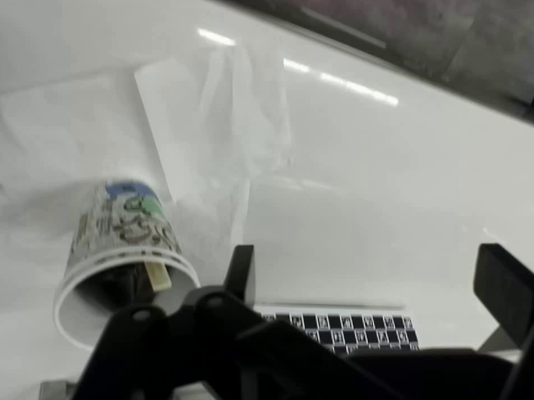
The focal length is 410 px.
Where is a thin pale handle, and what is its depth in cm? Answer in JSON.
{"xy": [158, 275], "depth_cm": 24.5}
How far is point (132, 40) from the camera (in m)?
0.29
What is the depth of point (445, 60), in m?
1.57
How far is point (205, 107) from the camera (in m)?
0.34
